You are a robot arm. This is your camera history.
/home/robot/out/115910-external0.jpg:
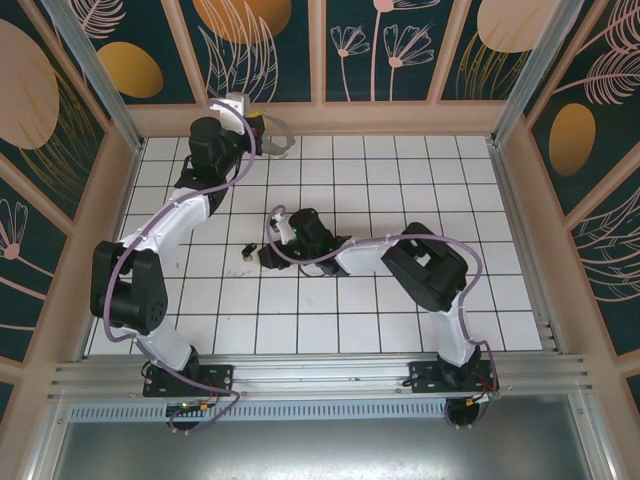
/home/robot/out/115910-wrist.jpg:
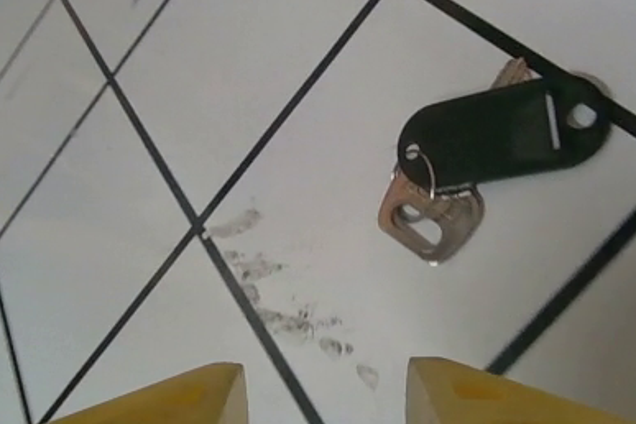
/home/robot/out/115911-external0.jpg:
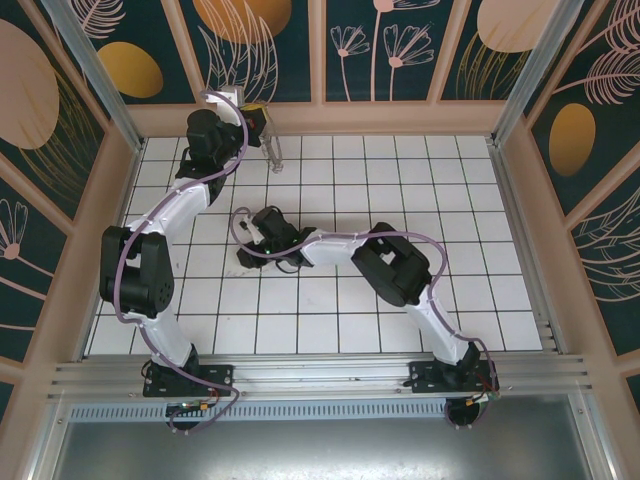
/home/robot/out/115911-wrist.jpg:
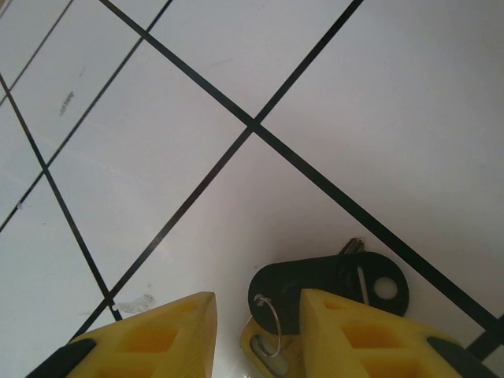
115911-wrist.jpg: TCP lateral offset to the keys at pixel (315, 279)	right by 2 centimetres
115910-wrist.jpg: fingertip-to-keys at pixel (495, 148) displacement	right by 4 centimetres; up by 1 centimetre; forward by 7 centimetres
